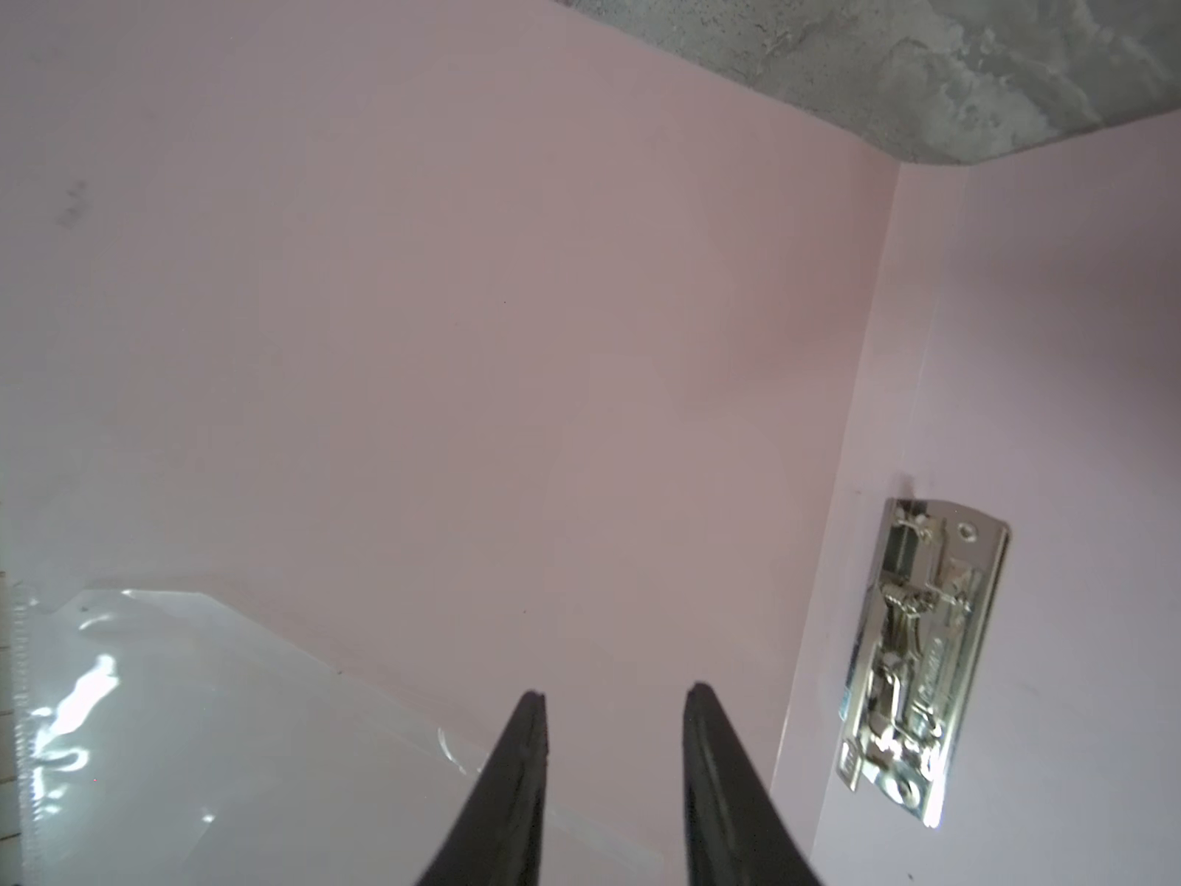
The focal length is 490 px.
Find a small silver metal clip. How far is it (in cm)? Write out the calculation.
Position in the image: (940, 555)
Endpoints: (882, 791), (952, 503)
Size in the image = √((952 − 882)² + (791 − 503)²) = 296 px
Actual size ≈ 9.9 cm
Depth = focal length × actual size ÷ size in the image = 490 × 9.9 ÷ 296 = 16.4 cm
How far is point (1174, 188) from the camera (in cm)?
12.6
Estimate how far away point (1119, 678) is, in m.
0.126
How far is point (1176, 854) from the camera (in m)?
0.118
